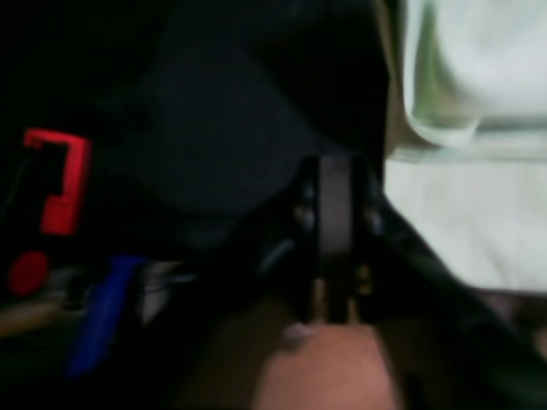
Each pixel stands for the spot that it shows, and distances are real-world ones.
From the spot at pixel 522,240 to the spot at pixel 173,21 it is 20.9 cm.
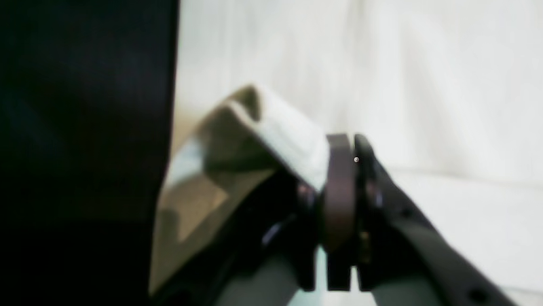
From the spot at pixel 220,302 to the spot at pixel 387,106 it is 10.6 cm.
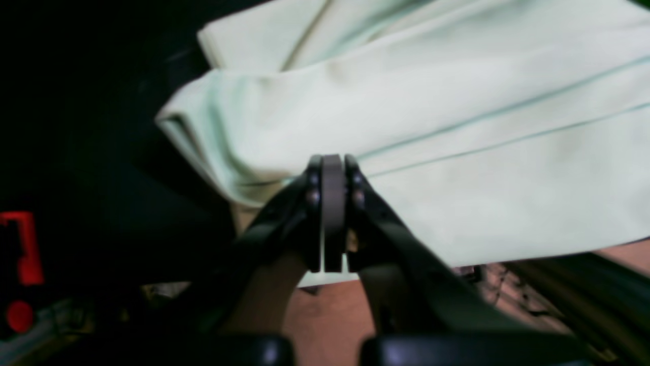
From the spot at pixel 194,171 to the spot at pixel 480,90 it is 17.2 cm.
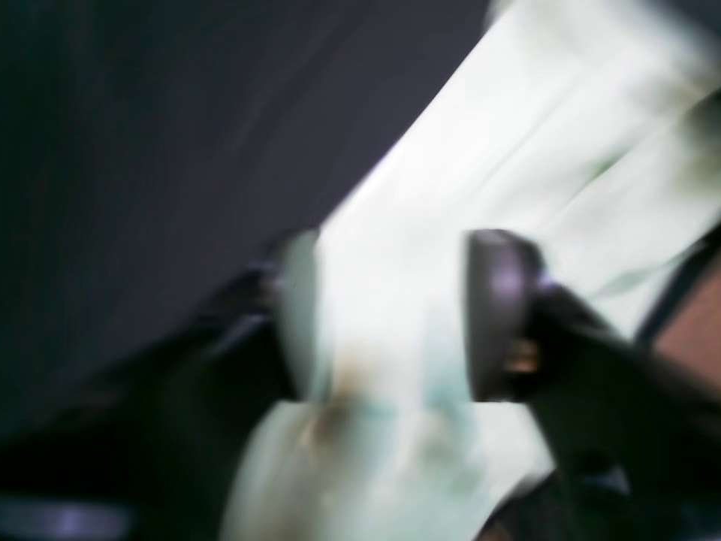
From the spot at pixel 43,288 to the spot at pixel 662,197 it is 30.1 cm.
